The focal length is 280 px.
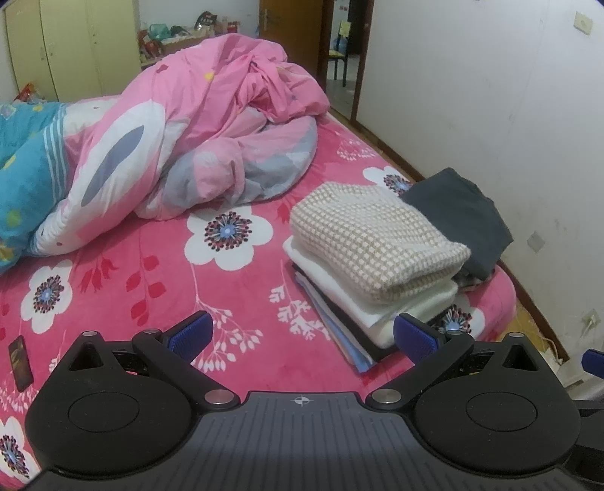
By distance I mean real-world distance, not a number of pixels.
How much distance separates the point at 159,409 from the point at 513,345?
0.113 metres

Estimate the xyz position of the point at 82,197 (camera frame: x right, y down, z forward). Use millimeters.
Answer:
(-524, -119, 513)

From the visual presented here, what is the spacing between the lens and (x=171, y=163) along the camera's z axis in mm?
652

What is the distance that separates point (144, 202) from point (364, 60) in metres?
2.091

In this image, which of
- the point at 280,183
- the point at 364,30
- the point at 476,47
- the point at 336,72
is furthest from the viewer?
the point at 336,72

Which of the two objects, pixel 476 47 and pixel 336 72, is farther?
pixel 336 72

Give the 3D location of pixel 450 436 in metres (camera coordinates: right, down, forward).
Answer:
(0.033, 0.042, 0.045)

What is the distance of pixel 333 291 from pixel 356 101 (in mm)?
2243

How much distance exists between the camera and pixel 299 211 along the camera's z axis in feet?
1.754

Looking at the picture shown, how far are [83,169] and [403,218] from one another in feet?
2.347

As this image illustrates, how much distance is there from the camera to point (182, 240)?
668 mm

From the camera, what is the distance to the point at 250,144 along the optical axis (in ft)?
2.455

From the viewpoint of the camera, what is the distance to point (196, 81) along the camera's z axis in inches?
26.33

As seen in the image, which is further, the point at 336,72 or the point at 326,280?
the point at 336,72

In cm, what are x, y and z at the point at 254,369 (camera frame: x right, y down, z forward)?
(-8.7, 22.4, 48.0)

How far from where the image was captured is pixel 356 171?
3.057 ft

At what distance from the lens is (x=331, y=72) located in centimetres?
288.6

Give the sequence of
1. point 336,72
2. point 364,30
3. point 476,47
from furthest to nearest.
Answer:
point 336,72 → point 364,30 → point 476,47

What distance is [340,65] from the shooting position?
2.913 metres

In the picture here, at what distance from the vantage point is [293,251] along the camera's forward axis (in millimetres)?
546

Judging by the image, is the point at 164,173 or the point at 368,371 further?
the point at 164,173

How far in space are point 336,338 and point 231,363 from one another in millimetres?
203

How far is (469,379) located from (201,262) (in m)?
0.633
